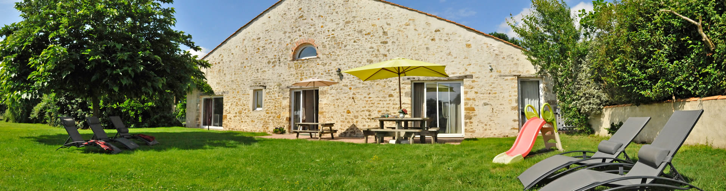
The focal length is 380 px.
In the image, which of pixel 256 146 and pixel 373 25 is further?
pixel 373 25

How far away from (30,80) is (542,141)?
993 cm

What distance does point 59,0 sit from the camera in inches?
306

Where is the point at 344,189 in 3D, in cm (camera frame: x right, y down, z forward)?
(-19, 96, 387)

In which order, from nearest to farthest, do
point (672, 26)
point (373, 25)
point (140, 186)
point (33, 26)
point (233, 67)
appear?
point (140, 186)
point (672, 26)
point (33, 26)
point (373, 25)
point (233, 67)

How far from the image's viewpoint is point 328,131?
9852 mm

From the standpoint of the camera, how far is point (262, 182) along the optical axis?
4270 millimetres

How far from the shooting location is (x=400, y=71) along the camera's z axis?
29.9 feet

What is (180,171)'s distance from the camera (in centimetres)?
477

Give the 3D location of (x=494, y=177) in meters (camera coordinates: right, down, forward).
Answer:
(1.40, 0.87, 4.04)

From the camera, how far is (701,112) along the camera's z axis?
2.97m

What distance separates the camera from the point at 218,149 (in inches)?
270

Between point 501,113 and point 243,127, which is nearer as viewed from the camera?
point 501,113

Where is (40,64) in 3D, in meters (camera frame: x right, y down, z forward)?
(-6.04, -0.57, 7.11)

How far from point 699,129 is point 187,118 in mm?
14937

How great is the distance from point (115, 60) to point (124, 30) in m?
0.72

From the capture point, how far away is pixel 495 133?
32.7ft

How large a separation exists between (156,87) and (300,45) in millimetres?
5042

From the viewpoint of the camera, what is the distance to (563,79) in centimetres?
930

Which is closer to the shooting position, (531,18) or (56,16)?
(56,16)

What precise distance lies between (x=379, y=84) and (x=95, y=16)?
6.74m

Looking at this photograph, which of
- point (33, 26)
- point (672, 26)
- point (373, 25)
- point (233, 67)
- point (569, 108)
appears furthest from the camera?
point (233, 67)

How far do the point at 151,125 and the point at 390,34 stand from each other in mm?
10792
